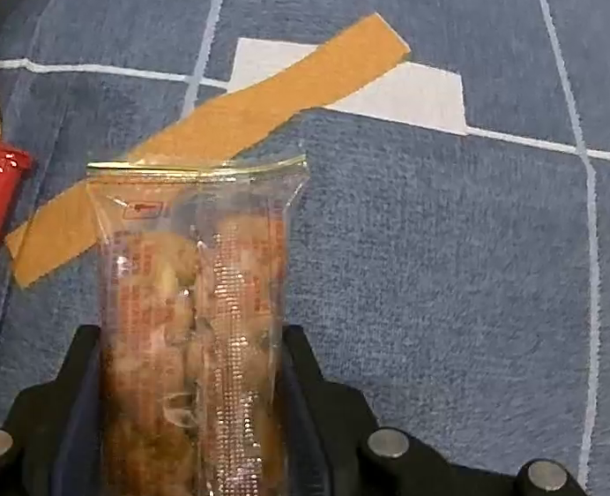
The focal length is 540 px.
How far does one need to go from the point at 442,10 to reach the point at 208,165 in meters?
0.10

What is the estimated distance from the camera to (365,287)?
138 millimetres

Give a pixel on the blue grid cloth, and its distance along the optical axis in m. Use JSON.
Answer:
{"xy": [507, 203], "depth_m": 0.151}

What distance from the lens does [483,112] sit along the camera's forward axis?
0.530 feet

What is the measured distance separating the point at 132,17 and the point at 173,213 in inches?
3.18

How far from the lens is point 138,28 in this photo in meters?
0.15

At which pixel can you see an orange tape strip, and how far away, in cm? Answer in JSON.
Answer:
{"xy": [224, 124], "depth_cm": 14.7}

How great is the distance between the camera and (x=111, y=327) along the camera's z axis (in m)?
0.11

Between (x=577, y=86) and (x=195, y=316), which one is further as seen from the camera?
(x=577, y=86)

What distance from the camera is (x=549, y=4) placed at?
7.29 inches

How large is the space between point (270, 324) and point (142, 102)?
7.8cm

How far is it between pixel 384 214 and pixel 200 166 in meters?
0.05

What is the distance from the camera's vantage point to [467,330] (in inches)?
5.42

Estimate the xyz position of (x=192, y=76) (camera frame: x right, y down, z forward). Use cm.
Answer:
(-3.2, -5.0, 15.2)

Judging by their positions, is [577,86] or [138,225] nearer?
[138,225]

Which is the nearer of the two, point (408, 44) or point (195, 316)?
point (195, 316)

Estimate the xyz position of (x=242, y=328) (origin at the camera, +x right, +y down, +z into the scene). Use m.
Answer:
(-0.012, 0.016, 0.109)

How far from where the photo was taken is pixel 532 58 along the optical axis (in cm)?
17.3

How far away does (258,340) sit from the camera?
10.9cm
